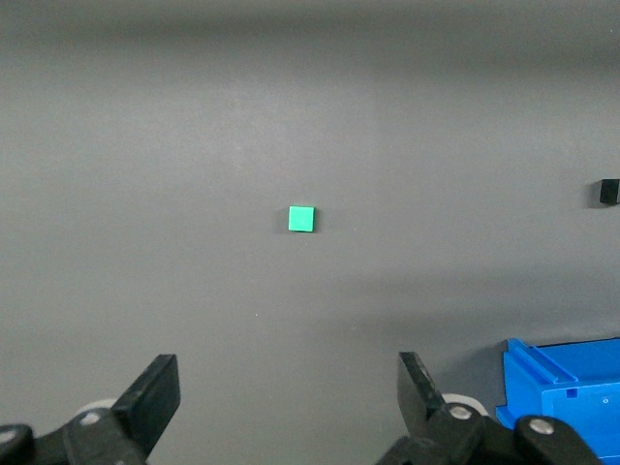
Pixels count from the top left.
- Measured side to side, is the green cube larger than 0.6 in?
= yes
- What is the depth value of the green cube? Answer in inches. Digits only.
= 21.8
